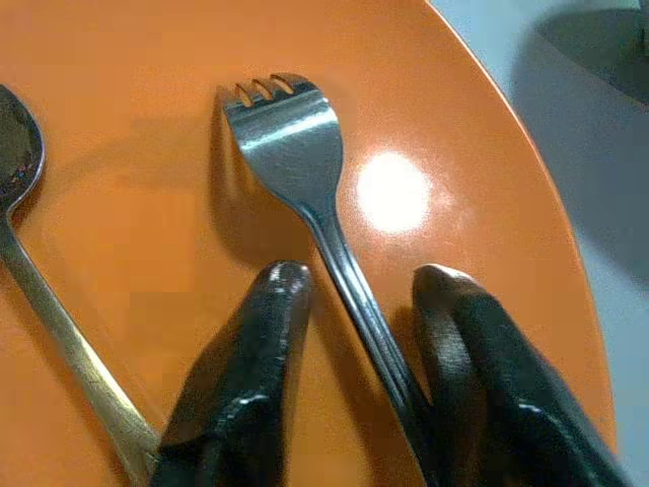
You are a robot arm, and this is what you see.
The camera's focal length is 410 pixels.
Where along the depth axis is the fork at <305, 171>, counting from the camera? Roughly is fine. Approximately 4 in.
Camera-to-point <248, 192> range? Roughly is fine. Approximately 4 in.
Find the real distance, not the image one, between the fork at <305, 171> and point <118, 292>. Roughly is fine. Approximately 2 in.
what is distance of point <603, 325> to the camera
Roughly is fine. Approximately 4 in.
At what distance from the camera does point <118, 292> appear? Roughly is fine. Approximately 4 in.
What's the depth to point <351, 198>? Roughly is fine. Approximately 4 in.
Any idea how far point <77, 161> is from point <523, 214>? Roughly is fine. Approximately 5 in.
